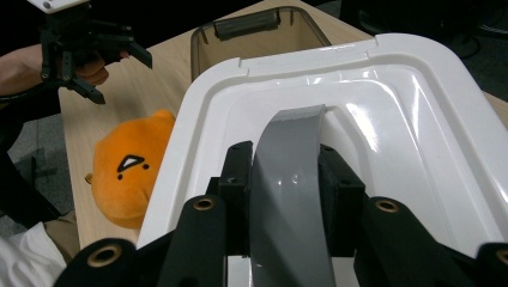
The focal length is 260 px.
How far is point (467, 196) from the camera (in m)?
0.096
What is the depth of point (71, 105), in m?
0.515
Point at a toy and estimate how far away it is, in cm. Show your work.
Location: (131, 148)
Edges: (107, 218), (139, 119)
Apparent span = √((139 − 107)² + (218 − 119)²) = 104 px
True span ≈ 11.6 cm
Distance = focal length × true span ÷ apparent span = 260 × 11.6 ÷ 104 = 29.0 cm
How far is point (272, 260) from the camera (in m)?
0.071
